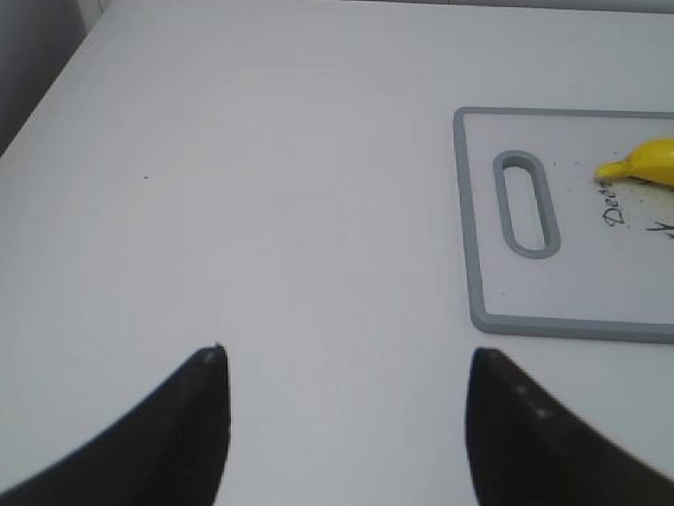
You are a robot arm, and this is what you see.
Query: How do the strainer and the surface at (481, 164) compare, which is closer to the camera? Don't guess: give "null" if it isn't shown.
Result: null
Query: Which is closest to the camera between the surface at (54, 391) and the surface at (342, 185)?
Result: the surface at (54, 391)
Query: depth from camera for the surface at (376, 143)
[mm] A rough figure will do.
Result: 496 millimetres
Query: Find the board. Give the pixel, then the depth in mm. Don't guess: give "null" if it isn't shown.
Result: (478, 266), 408 millimetres
